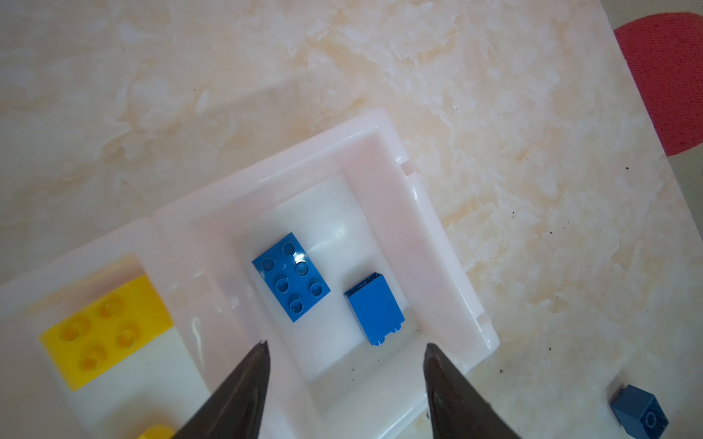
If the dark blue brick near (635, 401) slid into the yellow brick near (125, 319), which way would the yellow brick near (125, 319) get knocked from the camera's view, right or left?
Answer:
left
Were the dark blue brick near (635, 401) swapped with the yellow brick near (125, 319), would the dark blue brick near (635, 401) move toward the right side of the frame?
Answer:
no
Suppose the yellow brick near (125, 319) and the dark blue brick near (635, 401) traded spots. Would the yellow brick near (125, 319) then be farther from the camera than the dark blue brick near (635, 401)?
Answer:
yes
